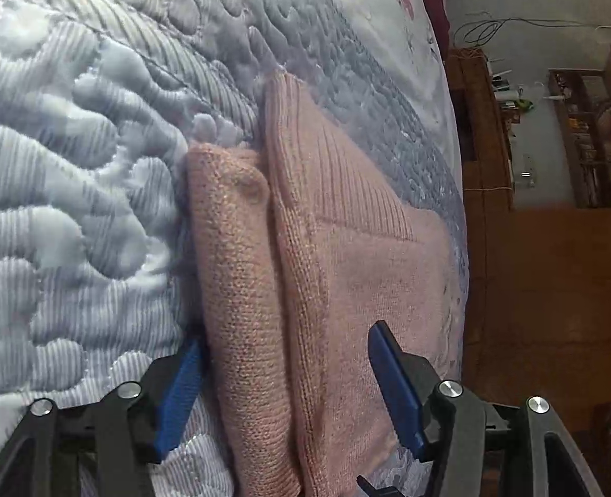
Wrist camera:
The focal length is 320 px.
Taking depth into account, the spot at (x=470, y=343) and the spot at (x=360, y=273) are 71.9 inches apart.
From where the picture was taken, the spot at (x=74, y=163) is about 2.5 inches away.
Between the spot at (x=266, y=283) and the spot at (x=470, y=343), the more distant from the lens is the spot at (x=470, y=343).
